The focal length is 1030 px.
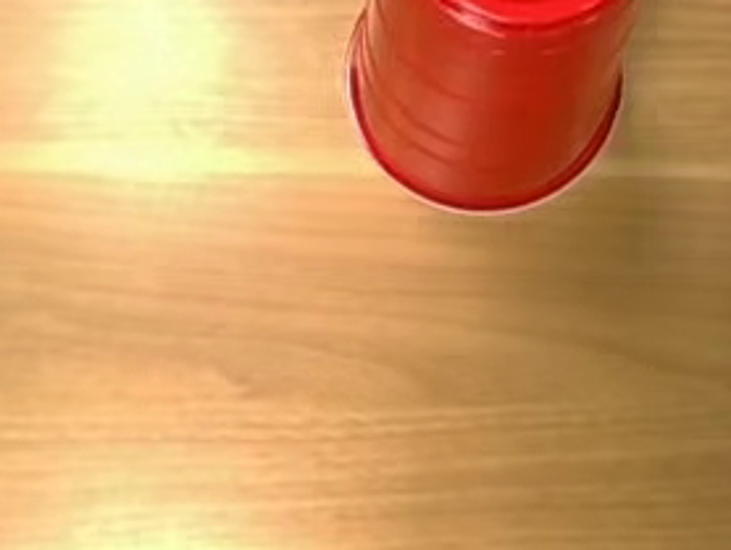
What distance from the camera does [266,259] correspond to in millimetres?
356

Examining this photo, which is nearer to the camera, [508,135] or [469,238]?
[508,135]

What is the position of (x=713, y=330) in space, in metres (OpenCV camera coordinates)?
(0.117, 0.019, 0.351)

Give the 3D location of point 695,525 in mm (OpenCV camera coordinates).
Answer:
(110, 83, 339)

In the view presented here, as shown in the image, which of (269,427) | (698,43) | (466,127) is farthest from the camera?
(698,43)

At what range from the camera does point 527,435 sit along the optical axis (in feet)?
1.130

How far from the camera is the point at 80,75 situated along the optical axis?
368mm

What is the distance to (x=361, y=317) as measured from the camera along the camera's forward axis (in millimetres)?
352

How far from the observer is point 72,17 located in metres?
0.372

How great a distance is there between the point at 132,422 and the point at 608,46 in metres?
0.191

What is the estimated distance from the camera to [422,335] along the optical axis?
35.1 centimetres

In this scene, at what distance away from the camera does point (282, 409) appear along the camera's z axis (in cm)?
34.6

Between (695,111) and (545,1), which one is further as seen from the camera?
(695,111)

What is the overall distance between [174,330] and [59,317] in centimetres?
4.1

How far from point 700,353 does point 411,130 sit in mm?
124

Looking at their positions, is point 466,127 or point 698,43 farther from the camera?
point 698,43

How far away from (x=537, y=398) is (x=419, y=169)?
0.281 feet

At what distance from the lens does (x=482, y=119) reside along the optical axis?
0.298m

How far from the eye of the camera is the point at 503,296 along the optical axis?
13.90 inches

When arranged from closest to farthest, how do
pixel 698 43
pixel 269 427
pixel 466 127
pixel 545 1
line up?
1. pixel 545 1
2. pixel 466 127
3. pixel 269 427
4. pixel 698 43

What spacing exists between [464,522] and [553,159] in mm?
121

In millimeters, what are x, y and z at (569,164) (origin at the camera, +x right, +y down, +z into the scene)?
(67, -35, 347)
